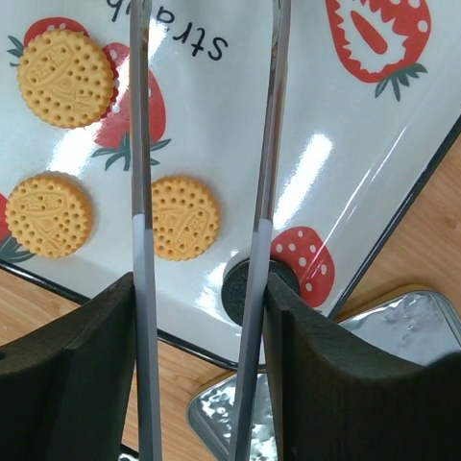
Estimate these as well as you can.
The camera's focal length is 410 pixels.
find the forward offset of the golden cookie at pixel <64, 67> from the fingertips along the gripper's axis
11.2cm
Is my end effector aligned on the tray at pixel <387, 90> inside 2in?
nope
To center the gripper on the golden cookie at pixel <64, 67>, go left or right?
left
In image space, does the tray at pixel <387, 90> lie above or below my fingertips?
above
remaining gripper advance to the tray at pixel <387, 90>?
10.9cm
